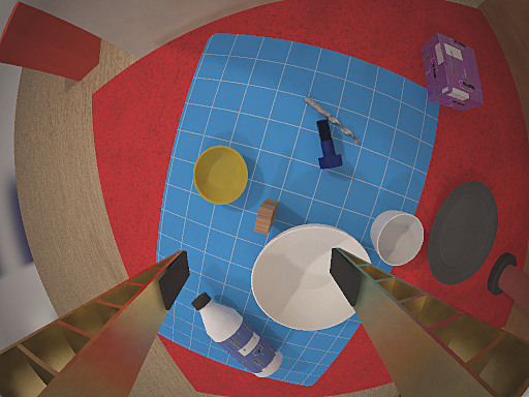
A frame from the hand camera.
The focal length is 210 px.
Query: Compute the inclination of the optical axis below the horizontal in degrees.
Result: about 77 deg
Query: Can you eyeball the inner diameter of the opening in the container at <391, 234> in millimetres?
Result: about 64 mm
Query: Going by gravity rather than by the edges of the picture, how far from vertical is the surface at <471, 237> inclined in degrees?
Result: about 90 deg
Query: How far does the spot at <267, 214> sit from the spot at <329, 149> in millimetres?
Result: about 105 mm
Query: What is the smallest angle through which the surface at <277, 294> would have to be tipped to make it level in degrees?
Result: about 51 deg
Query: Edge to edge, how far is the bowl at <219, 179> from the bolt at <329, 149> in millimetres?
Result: about 87 mm
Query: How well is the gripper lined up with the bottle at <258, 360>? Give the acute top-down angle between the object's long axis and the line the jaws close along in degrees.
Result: about 51 deg
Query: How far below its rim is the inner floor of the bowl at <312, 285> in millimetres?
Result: about 53 mm
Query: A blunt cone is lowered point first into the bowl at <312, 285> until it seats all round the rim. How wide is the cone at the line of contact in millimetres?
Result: about 141 mm
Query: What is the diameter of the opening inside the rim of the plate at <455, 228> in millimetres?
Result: about 161 mm
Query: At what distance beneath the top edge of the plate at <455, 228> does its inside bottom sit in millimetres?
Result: about 11 mm
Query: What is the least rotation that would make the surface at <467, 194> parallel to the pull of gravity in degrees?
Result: about 67 deg
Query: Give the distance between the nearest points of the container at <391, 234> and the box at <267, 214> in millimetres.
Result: about 126 mm
